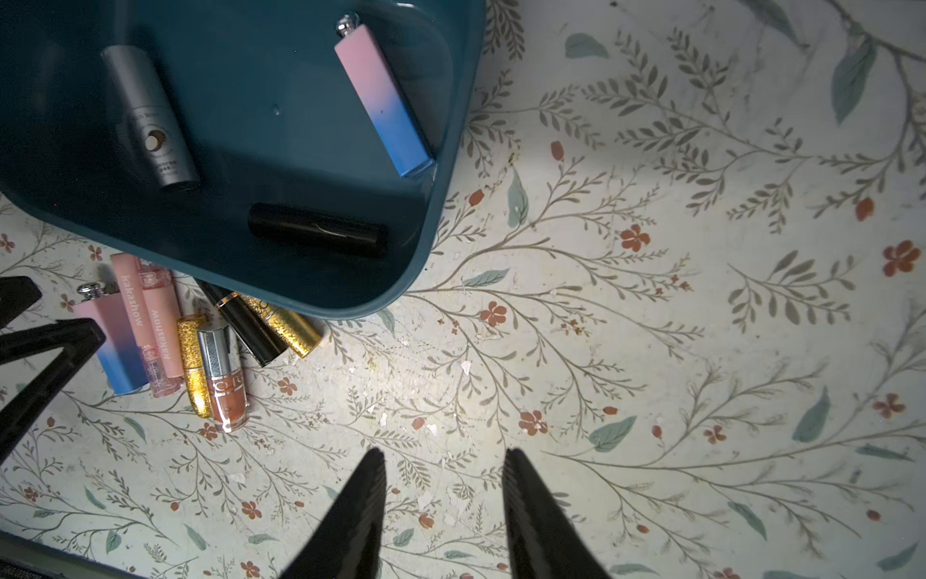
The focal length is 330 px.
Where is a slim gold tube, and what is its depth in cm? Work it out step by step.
Position in the image: (197, 389)
Endpoints: (191, 315), (198, 415)
Size in pixels = sqrt((198 - 191)^2 + (415 - 315)^2) = 100 px
Real size: about 7.0 cm
Distance = focal length * real size / size in pixels = 330 * 7.0 / 100 = 23.1 cm
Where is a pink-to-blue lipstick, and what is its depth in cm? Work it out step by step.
Position in the image: (358, 49)
Endpoints: (362, 104), (397, 86)
Size in pixels = sqrt((397 - 362)^2 + (104 - 86)^2) = 39 px
Real size: about 2.0 cm
Distance = focal length * real size / size in pixels = 330 * 2.0 / 39 = 16.9 cm
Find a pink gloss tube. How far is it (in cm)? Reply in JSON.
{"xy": [165, 387], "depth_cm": 24.5}
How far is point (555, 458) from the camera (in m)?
0.222
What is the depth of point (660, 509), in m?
0.218
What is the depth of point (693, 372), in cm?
19.6
